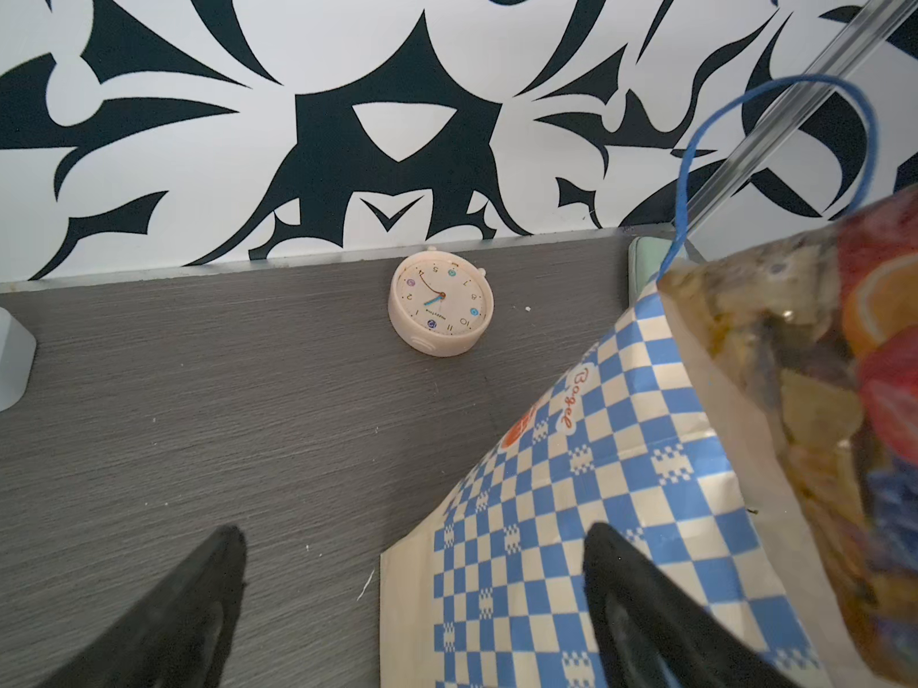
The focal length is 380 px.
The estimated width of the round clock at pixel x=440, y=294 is 12.2 centimeters.
